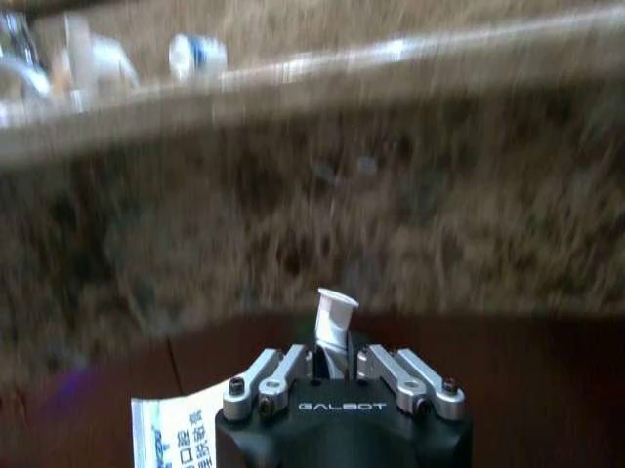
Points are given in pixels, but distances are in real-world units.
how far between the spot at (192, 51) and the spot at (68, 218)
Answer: About 24.5 centimeters.
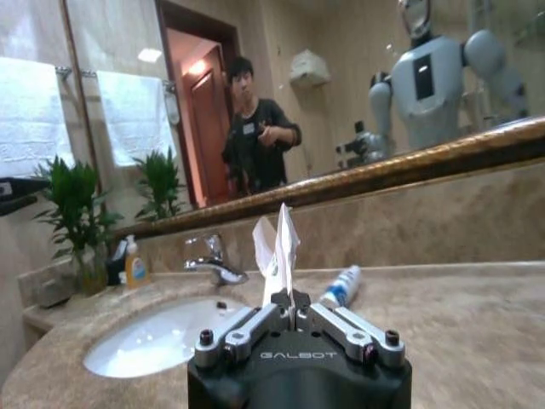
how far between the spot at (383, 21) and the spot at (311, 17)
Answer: About 74.5 centimeters.
